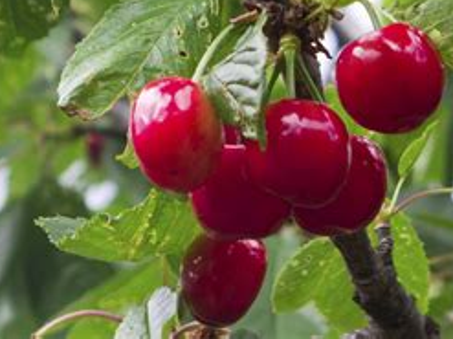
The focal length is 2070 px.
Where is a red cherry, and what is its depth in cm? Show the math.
Position in the image: (175, 134)
Opposite edges: (164, 79), (187, 191)
Size in the image = √((187 - 164)² + (191 - 79)²) = 114 px
True size ≈ 2.2 cm
Depth = focal length · true size / size in the image = 2070 · 2.2 / 114 = 39.9 cm
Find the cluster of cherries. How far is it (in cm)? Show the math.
Position in the image: (285, 162)
Opposite edges: (182, 272), (439, 59)
Size in the image = √((439 - 182)² + (272 - 59)²) = 334 px
True size ≈ 6.6 cm
Depth = focal length · true size / size in the image = 2070 · 6.6 / 334 = 40.9 cm
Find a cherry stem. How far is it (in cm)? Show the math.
Position in the image: (74, 317)
Opposite edges: (32, 336), (120, 316)
Size in the image = √((120 - 32)² + (336 - 316)²) = 90 px
True size ≈ 2.0 cm
Depth = focal length · true size / size in the image = 2070 · 2.0 / 90 = 46.0 cm
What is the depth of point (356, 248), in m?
0.441
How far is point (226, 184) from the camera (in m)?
0.411
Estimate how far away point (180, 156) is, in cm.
39.5
